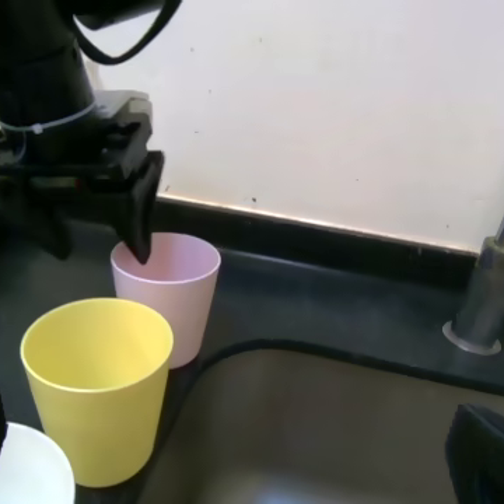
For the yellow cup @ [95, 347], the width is 7 centimeters.
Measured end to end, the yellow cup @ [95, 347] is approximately 10 centimeters.
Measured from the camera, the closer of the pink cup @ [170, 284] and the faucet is the pink cup.
